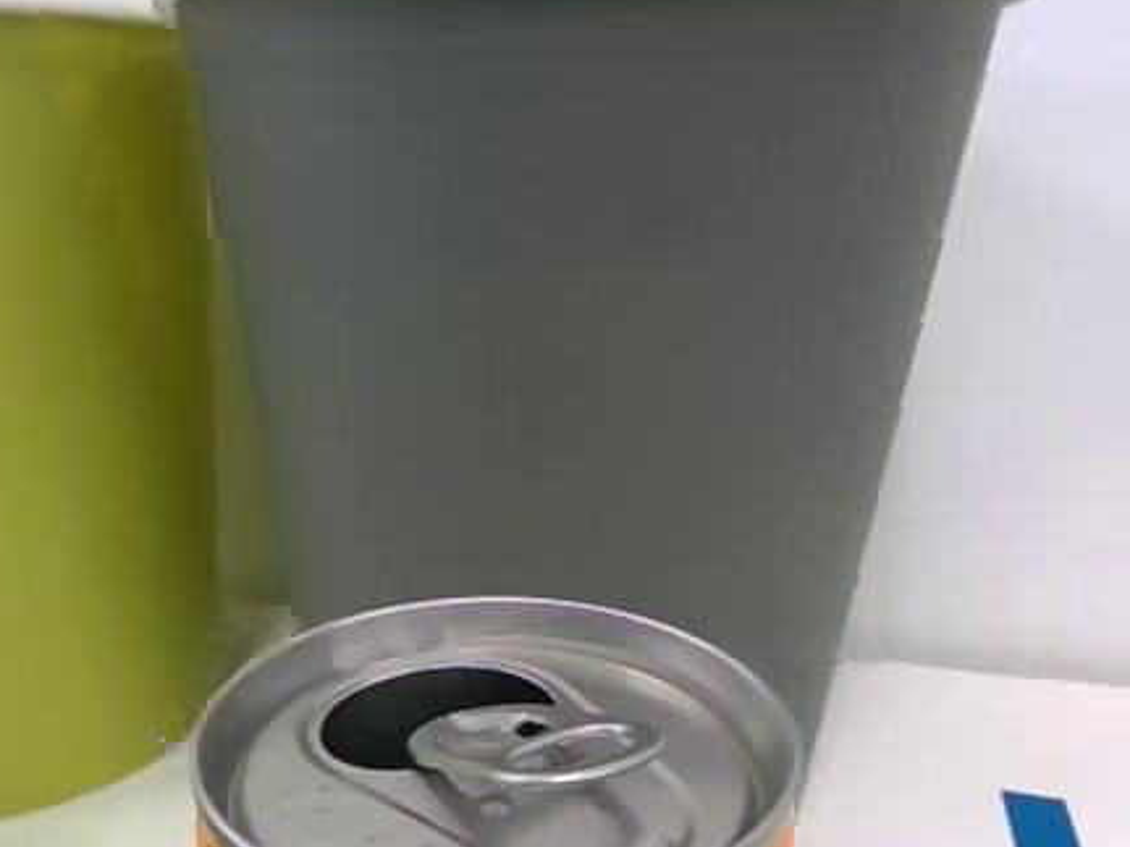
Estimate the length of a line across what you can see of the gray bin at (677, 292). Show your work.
Physical span ≈ 16.5 cm
Edges: (216, 202), (911, 352)
Apparent span = sqrt((911 - 216)^2 + (352 - 202)^2) = 711 px
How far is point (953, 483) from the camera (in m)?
0.383
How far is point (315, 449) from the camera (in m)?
0.241
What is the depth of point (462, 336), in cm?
20.7
